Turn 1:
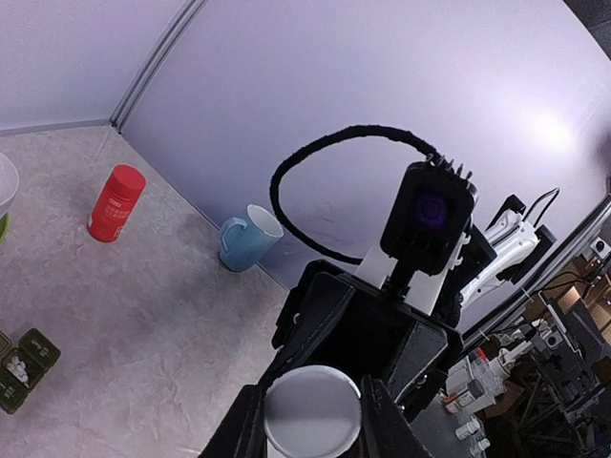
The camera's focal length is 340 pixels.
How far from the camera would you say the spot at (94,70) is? 53.5 cm
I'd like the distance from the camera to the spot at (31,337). 23.9 cm
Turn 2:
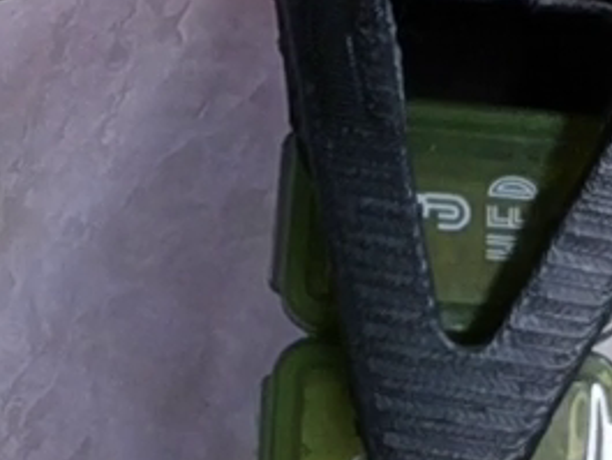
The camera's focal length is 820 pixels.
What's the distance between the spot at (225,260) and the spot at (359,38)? 17.7 cm
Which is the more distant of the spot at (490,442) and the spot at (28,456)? the spot at (28,456)
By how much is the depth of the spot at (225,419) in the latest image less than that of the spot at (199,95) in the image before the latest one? 47.7 cm
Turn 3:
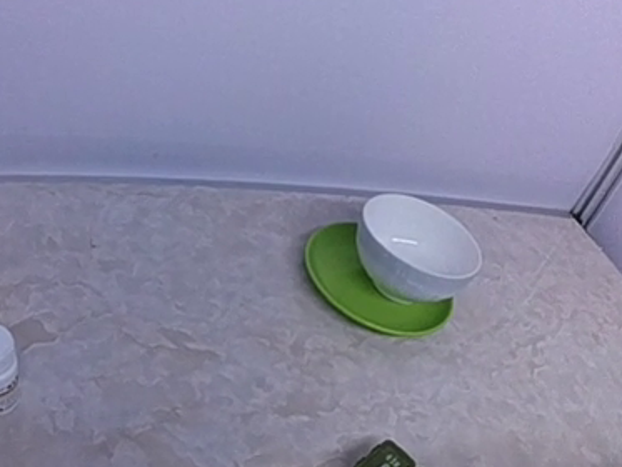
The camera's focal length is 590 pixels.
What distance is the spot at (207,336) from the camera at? 44.4 cm
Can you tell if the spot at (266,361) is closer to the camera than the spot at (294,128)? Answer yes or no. yes
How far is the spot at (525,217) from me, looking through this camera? 80.3 cm
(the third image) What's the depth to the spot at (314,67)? 60.5 cm
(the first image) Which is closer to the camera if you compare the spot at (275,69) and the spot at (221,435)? the spot at (221,435)
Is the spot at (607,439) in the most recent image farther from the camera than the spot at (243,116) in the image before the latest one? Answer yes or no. yes
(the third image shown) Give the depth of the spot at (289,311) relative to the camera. 49.7 cm
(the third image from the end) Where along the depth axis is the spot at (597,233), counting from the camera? 60.7 cm
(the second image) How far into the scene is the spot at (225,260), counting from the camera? 25.4 cm
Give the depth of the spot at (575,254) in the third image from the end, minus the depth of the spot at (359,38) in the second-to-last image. 55.4 cm
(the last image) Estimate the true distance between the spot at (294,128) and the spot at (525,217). 37.0 cm
